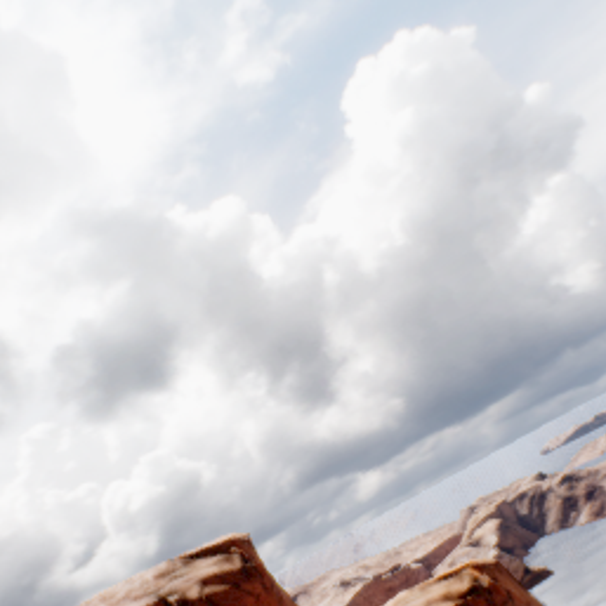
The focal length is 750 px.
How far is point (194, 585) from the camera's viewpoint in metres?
30.9

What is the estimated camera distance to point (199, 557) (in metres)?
33.4

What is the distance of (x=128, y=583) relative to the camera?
32.2 meters

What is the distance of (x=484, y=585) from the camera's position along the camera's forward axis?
45.0m

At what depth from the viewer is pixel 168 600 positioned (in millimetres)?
29725

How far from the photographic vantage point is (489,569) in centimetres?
4842

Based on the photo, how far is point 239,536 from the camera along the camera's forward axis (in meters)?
36.2

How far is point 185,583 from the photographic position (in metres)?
31.2
